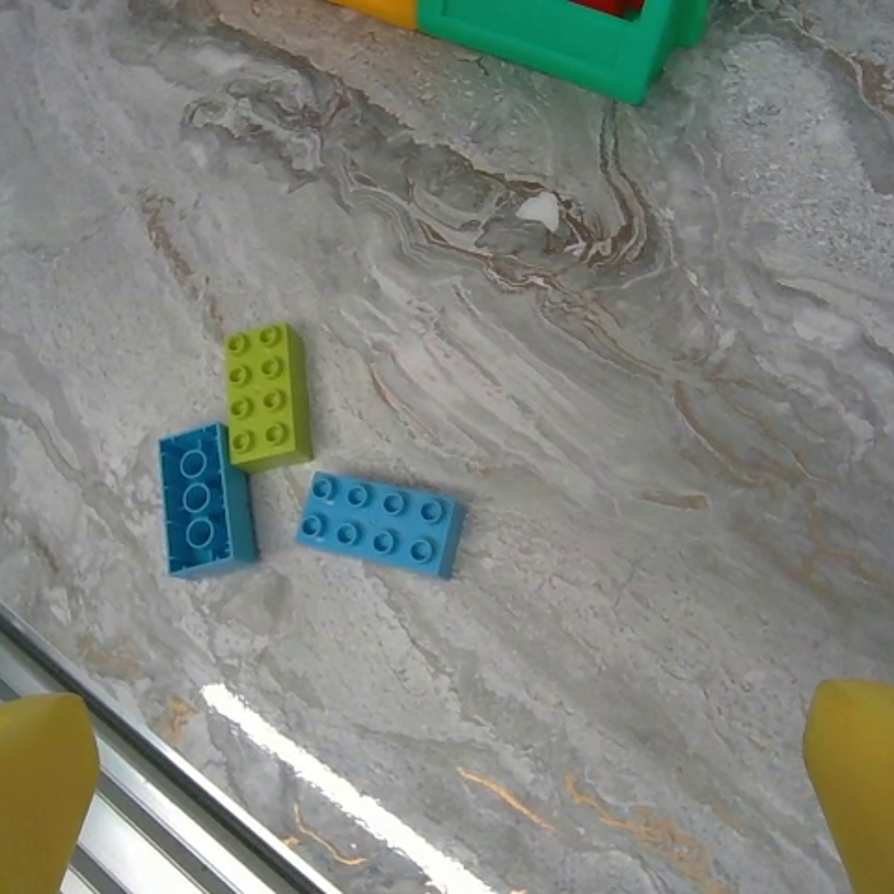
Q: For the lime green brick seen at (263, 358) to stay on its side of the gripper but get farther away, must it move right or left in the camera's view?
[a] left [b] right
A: [a]
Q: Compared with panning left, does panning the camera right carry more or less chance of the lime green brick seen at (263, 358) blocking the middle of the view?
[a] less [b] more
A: [a]
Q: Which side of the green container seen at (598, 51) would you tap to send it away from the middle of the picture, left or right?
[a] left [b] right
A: [a]
